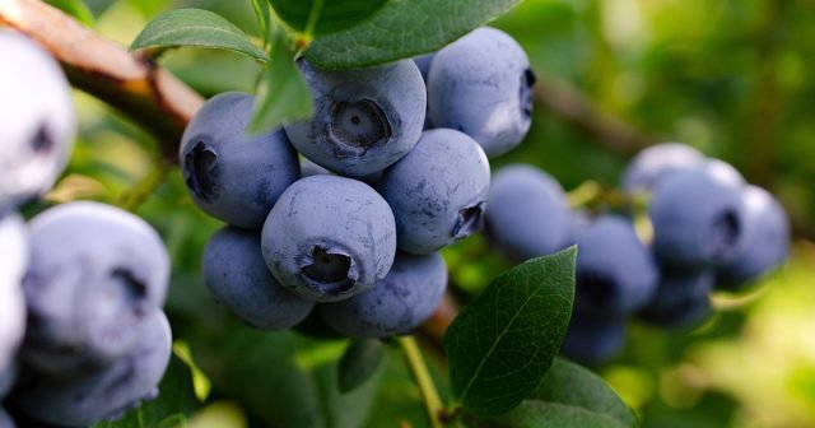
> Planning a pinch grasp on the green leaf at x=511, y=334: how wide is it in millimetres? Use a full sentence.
The green leaf at x=511, y=334 is roughly 13 millimeters across.
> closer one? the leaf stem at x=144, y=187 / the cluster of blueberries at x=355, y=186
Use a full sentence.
Out of the leaf stem at x=144, y=187 and the cluster of blueberries at x=355, y=186, closest to the camera is the cluster of blueberries.
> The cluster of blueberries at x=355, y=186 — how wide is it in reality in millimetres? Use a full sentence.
The width across the cluster of blueberries at x=355, y=186 works out to 46 millimeters.
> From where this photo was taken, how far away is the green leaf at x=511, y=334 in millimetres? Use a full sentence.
As far as I can tell, the green leaf at x=511, y=334 is 190 millimeters from the camera.
